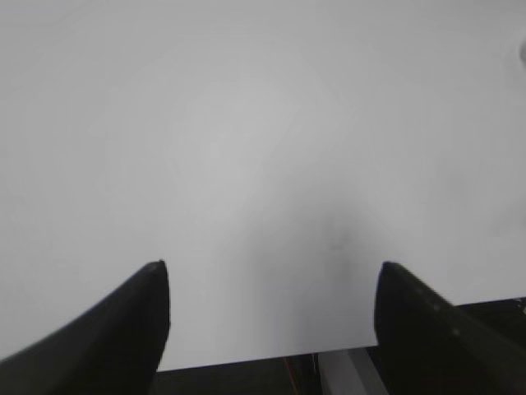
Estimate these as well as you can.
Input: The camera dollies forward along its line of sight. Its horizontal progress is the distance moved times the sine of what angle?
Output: 2 deg
